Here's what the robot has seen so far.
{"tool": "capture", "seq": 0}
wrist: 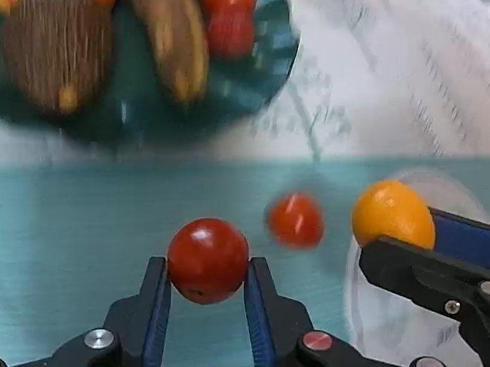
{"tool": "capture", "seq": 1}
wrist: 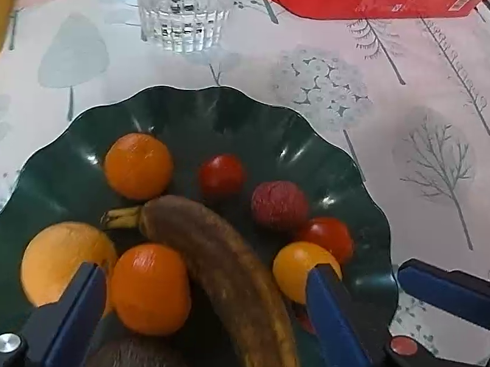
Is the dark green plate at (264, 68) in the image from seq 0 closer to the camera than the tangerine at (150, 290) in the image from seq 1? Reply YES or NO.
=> NO
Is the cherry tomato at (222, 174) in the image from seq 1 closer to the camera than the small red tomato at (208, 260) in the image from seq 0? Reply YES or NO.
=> NO
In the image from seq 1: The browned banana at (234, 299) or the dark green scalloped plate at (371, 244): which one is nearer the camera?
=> browned banana
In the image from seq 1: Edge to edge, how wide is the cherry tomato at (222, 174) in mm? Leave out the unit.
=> 27
